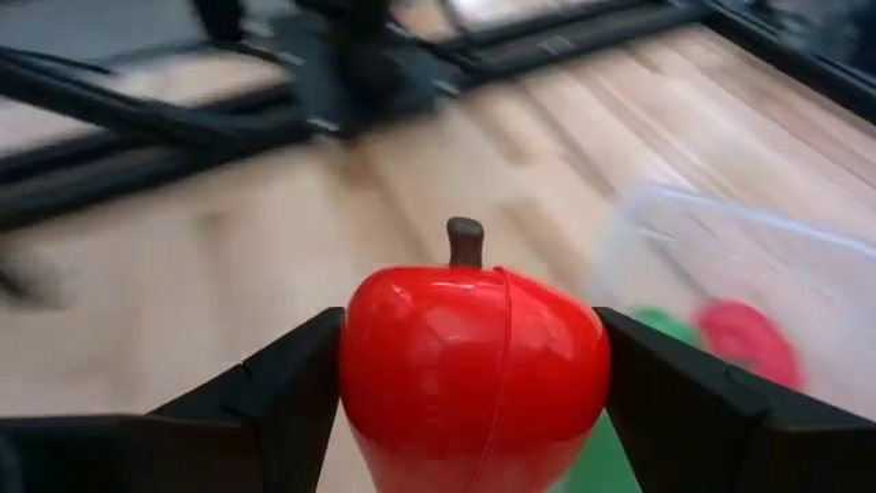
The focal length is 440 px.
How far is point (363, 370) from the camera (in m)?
0.082
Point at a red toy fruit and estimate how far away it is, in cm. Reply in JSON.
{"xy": [475, 349], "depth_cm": 7.7}
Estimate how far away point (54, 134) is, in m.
0.379
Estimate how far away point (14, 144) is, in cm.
37.5
